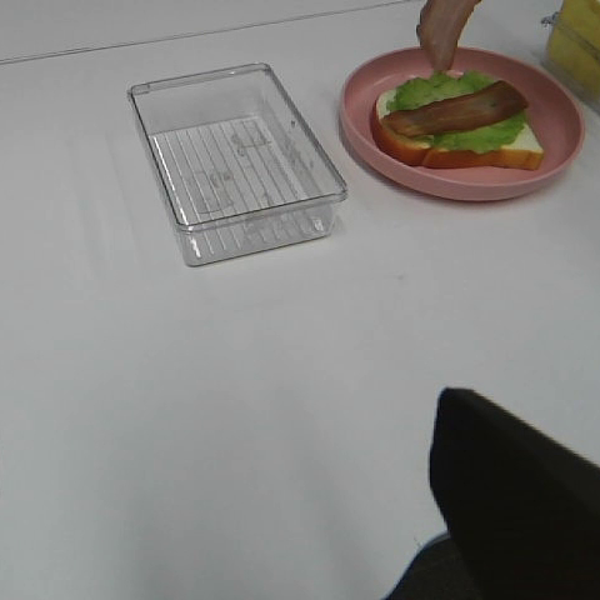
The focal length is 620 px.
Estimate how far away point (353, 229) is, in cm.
50.1
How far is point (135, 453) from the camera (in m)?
0.38
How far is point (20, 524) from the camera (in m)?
0.35
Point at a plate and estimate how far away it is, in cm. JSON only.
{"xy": [554, 113], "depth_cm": 56.3}
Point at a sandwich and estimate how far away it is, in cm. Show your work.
Position in the image: (440, 121)
Edges: (370, 118), (526, 120)
Apparent size = √((526 - 370)² + (120 - 118)²) = 156 px
Real size ≈ 13.3 cm
Distance from the camera = focal length × real size / apparent size = 620 × 13.3 / 156 = 52.9 cm
